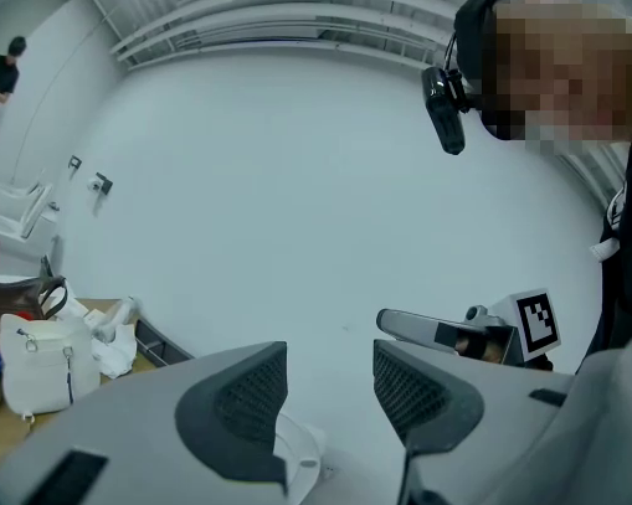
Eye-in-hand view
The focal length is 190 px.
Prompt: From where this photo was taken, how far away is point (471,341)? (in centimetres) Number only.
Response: 11.9

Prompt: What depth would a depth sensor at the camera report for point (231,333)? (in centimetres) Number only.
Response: 66.4

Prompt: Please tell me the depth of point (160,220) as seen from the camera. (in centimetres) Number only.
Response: 80.3

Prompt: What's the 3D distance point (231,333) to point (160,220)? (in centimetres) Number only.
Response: 66.9

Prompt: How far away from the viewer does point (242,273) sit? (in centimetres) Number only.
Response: 70.8

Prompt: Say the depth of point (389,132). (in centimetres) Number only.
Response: 79.7

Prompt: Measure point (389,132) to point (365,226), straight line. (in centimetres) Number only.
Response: 53.8

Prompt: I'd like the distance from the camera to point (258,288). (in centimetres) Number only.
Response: 68.9

